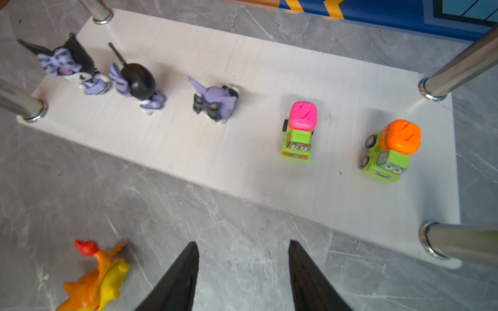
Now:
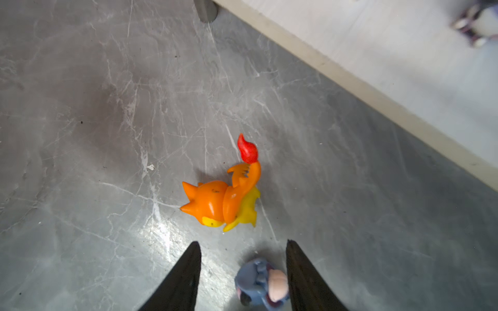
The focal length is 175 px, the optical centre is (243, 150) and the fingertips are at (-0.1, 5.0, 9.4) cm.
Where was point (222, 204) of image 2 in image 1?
[88, 293]
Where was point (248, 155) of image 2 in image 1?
[86, 252]
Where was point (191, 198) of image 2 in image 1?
[69, 294]
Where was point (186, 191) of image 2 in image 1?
[67, 290]
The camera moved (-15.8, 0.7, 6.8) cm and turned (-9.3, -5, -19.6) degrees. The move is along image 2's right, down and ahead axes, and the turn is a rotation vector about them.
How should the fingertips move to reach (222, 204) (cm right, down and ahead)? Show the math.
Match in image 1: (88, 293)
Lens distortion: small
With the camera's turn undone = (88, 293) rotated by (9.3, 5, 19.6) degrees = (96, 197)
Disparity in x = 96 - 222 = -126 px
Pixels from centre = 96 - 243 = -147 px
Depth = (focal length * move right - pixels from centre * move ahead) / disparity = (175 * (-15.8) - (-147) * 6.8) / (-126) = (-2765 - (-999.6)) / (-126) = -1765.4 / (-126) = 14.0 cm
Right of the camera ~ -1.7 cm
Down from the camera ~ 4.0 cm
From the fingertips = (right, down, depth) - fingertips = (-1.7, 4.0, 14.0) - (-0.1, 5.0, 9.4) = (-1.6, -1.0, 4.6) cm
Between the fingers? no
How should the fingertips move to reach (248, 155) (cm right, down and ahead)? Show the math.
Match in image 1: (86, 252)
Lens distortion: small
With the camera's turn undone = (86, 252) rotated by (9.3, 5, 19.6) degrees = (101, 164)
Disparity in x = 101 - 248 = -147 px
Pixels from centre = 101 - 243 = -142 px
Depth = (focal length * move right - pixels from centre * move ahead) / disparity = (175 * (-15.8) - (-142) * 6.8) / (-147) = (-2765 - (-965.6)) / (-147) = -1799.4 / (-147) = 12.2 cm
Right of the camera = (x - centre x) * depth / focal length = (248 - 243) * 12.2 / 175 = 0.3 cm
Down from the camera = (y - centre y) * depth / focal length = (155 - 150) * 12.2 / 175 = 0.3 cm
From the fingertips = (right, down, depth) - fingertips = (0.3, 0.3, 12.2) - (-0.1, 5.0, 9.4) = (0.4, -4.7, 2.8) cm
Between the fingers? no
